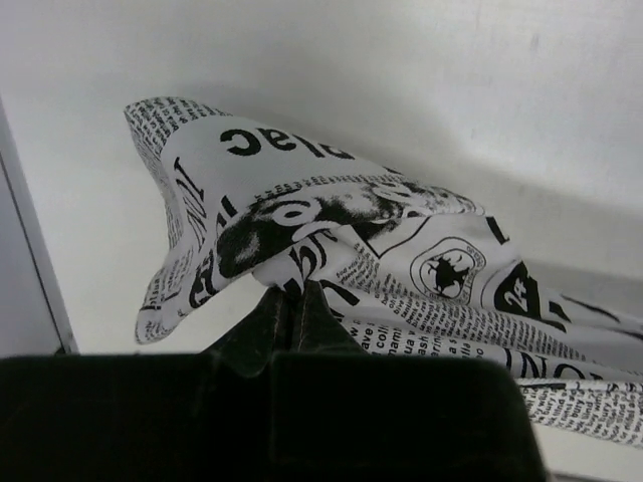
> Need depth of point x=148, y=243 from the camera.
Measured from the camera, point x=148, y=243 is 30.1 centimeters away.
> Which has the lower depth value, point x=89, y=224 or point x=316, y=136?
Between point x=89, y=224 and point x=316, y=136, the lens is nearest to point x=316, y=136.
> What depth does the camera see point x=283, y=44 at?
The distance from the camera to point x=283, y=44 comes out to 22.2 centimeters.
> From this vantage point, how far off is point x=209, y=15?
In camera coordinates, point x=209, y=15 has a depth of 21.9 centimeters.
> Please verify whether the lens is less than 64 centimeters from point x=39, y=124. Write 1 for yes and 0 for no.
1
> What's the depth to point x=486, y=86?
From the lens, point x=486, y=86 is about 21.9 centimeters away.
